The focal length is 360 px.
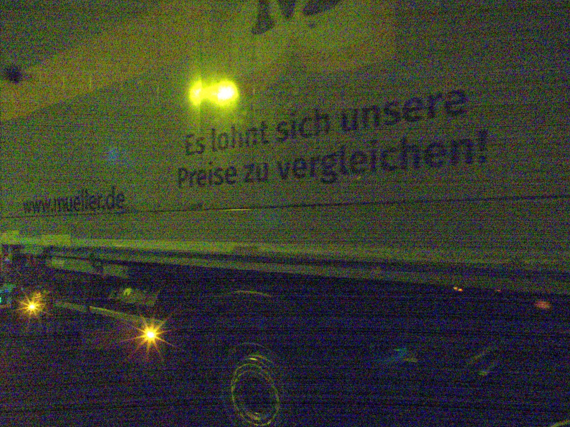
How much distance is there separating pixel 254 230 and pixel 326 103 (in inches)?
30.6

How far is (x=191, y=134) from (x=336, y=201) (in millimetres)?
1062

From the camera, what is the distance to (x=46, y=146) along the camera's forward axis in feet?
10.8

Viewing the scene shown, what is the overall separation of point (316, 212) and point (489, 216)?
0.72 meters

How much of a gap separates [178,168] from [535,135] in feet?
5.94

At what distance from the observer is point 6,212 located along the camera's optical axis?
3.60 meters

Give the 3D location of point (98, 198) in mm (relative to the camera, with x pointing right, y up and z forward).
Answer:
(-1403, 106, 2746)

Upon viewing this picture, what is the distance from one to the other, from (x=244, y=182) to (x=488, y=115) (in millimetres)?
1148

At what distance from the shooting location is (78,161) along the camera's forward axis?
3.00 metres

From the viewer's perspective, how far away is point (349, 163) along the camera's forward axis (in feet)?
5.63

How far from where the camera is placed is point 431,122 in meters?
1.49

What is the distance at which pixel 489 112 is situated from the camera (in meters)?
1.31

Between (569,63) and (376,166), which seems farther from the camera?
(376,166)

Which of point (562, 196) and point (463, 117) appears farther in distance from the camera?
point (463, 117)

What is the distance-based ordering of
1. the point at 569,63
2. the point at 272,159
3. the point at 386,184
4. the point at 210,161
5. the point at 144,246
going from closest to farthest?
the point at 569,63, the point at 386,184, the point at 272,159, the point at 210,161, the point at 144,246

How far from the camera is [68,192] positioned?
3.07 metres

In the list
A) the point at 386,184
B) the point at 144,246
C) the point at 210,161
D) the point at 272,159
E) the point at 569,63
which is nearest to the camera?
the point at 569,63

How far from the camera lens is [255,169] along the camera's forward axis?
2027mm

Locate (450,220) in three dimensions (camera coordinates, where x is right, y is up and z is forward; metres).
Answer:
(0.63, -0.02, 1.39)

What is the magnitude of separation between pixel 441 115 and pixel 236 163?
1106mm

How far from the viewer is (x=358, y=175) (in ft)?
5.44

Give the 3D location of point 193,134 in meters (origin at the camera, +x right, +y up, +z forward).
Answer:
(-0.55, 0.46, 2.21)

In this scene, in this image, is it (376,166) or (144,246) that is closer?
(376,166)
